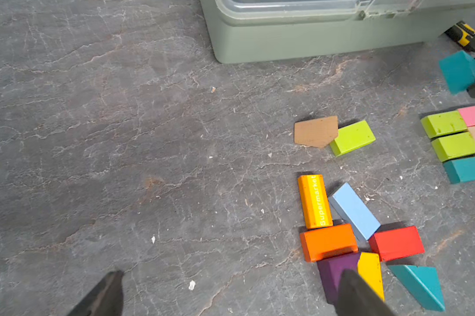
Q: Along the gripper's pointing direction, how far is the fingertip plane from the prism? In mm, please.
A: Roughly 260 mm.
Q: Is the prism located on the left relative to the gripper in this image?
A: no
